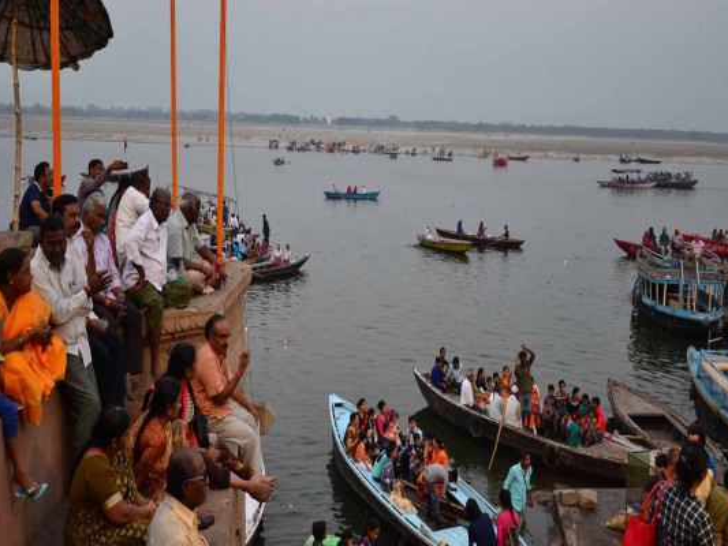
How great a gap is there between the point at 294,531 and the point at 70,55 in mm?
10528

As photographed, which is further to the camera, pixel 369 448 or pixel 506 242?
pixel 506 242

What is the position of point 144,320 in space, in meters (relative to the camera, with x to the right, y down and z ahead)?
(-2.09, 0.45, 7.22)

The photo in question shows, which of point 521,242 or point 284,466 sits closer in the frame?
point 284,466

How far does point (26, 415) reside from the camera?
16.7 ft

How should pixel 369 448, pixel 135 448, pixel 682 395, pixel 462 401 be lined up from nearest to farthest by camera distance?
pixel 135 448, pixel 369 448, pixel 462 401, pixel 682 395

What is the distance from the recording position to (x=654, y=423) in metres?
20.2

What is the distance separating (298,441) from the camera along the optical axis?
2006cm

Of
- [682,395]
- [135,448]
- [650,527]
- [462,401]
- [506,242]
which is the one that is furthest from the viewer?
[506,242]

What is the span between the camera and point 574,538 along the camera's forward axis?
945 centimetres

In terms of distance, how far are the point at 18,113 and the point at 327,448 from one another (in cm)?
1303

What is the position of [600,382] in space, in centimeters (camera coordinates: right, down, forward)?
(821, 382, 2649)

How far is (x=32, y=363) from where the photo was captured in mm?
5135

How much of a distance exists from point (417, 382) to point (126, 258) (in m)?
16.4

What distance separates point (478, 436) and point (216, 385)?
576 inches

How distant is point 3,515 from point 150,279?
288 centimetres

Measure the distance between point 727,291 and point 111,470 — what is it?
111 ft

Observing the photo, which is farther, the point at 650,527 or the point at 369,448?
the point at 369,448

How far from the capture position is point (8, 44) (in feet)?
30.6

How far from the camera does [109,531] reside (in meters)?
4.53

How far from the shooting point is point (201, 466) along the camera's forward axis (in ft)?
13.4

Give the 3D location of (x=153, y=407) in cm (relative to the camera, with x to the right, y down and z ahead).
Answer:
(-140, 89, 505)

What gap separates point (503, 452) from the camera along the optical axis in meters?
19.4
